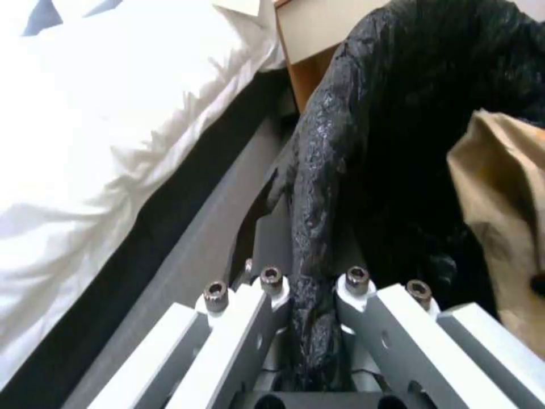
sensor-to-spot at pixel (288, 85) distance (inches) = 49.4
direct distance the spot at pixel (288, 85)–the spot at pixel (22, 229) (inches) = 42.3
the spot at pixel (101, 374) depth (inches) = 18.0
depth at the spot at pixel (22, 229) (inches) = 13.8
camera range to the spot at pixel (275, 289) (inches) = 3.8
